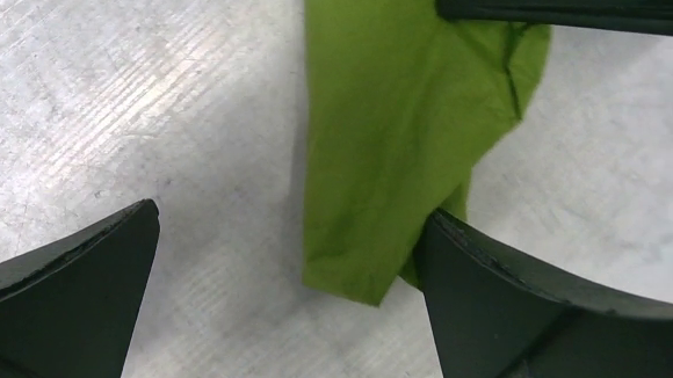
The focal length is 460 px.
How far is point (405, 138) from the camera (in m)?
0.153
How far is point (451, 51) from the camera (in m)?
0.155
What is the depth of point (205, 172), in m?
0.160
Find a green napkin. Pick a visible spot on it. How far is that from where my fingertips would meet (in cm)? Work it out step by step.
Where the fingertips would meet: at (286, 210), depth ≈ 14.9 cm
Green napkin: at (415, 92), depth ≈ 15.4 cm
Ahead = object depth − fingertip depth = 15.4 − 14.9 = 0.5 cm
Right of the fingertips ≈ 4.3 cm
Down from the fingertips ≈ -3.9 cm
Distance = √(ahead² + right² + down²) = √(0.5² + 4.3² + (-3.9)²) = 5.8 cm
